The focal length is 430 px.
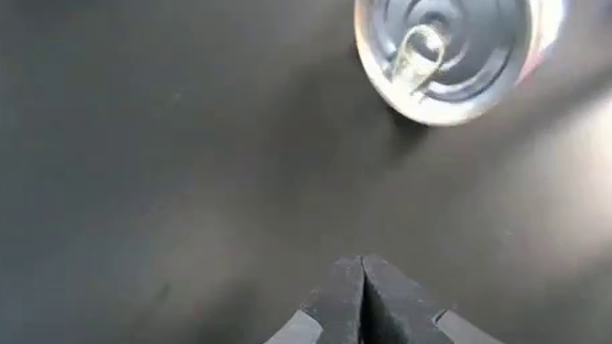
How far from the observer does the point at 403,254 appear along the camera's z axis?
19.3cm

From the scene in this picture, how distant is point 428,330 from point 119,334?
0.115m

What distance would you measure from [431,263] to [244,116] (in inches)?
4.23

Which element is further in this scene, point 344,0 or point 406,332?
point 344,0

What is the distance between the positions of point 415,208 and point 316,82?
7.6 centimetres

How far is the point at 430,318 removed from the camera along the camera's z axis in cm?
6.9

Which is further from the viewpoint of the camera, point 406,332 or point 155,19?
point 155,19

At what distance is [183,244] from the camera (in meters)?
0.158

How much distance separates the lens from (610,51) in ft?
1.056

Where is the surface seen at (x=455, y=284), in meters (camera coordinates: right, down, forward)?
(0.071, 0.053, 0.198)

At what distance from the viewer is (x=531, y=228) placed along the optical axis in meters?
0.230

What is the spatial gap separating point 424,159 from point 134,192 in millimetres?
135

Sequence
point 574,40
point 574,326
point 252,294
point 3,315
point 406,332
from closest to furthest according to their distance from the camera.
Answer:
point 406,332
point 3,315
point 252,294
point 574,326
point 574,40

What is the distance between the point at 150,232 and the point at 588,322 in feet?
0.756

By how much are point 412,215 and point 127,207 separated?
12.3cm

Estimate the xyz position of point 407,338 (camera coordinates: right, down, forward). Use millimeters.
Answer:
(16, 25, 64)

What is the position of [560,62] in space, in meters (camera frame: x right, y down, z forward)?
(0.174, -0.075, 0.291)

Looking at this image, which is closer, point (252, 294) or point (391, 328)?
point (391, 328)

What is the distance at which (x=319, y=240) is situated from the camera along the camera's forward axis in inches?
7.07

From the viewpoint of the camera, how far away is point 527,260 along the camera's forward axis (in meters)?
0.221

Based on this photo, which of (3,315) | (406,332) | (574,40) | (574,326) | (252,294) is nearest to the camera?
(406,332)

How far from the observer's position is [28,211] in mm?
144

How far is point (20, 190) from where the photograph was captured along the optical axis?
14.5 centimetres
